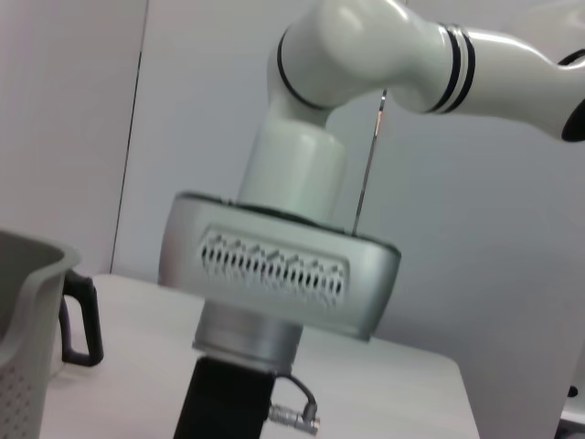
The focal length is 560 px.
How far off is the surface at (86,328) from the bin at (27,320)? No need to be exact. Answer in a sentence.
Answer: The actual distance between the bin at (27,320) and the surface at (86,328) is close to 278 millimeters.
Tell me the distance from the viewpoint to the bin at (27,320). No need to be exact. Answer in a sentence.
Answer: The bin at (27,320) is at a depth of 290 millimeters.
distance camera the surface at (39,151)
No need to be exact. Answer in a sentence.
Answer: Measured from the camera, the surface at (39,151) is 709 millimeters away.
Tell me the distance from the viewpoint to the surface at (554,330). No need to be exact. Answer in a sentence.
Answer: The photo places the surface at (554,330) at a depth of 884 millimeters.
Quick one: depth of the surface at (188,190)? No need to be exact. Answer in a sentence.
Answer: Along the camera's viewing axis, the surface at (188,190) is 918 millimeters out.
